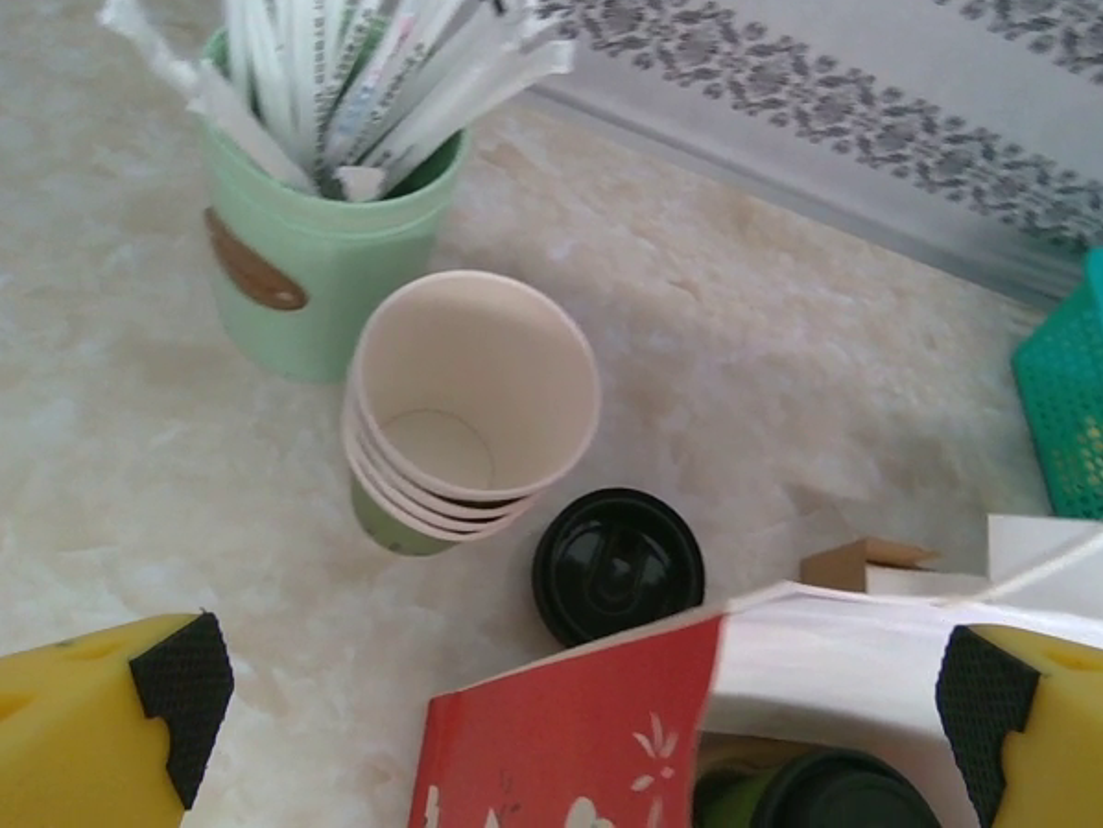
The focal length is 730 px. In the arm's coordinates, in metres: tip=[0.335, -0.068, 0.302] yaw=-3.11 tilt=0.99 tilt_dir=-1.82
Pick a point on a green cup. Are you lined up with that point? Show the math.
Green cup: at (305, 264)
Spot straight below the gripper: (336, 735)
Error right in the picture ≈ -0.051 m
Error up in the picture ≈ 0.170 m
Picture right, in the arm's axes = (cos(yaw), sin(yaw)) = (cos(-3.11), sin(-3.11)) = (-1.000, -0.032)
Picture up, in the arm's axes = (-sin(yaw), cos(yaw)) = (0.032, -1.000)
Move = error right × picture right + error up × picture up = -0.051 × (-1.000, -0.032) + 0.170 × (0.032, -1.000) = (0.056, -0.168) m
New position = tip + move = (0.335, -0.068) + (0.056, -0.168) = (0.391, -0.236) m
Length of the move = √(0.056² + (-0.168)²) = 0.177 m
Lined up (within 0.02 m)? 0.177 ≥ 0.02, so no
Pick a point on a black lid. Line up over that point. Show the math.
Black lid: at (616, 561)
Spot straight below the gripper: (336, 735)
Error right in the picture ≈ 0.131 m
Error up in the picture ≈ 0.088 m
Picture right, in the arm's axes = (cos(yaw), sin(yaw)) = (cos(-3.11), sin(-3.11)) = (-1.000, -0.032)
Picture up, in the arm's axes = (-sin(yaw), cos(yaw)) = (0.032, -1.000)
Move = error right × picture right + error up × picture up = 0.131 × (-1.000, -0.032) + 0.088 × (0.032, -1.000) = (-0.128, -0.092) m
New position = tip + move = (0.335, -0.068) + (-0.128, -0.092) = (0.207, -0.160) m
Length of the move = √((-0.128)² + (-0.092)²) = 0.158 m
Already lined up (within 0.02 m)? 0.158 ≥ 0.02, so no
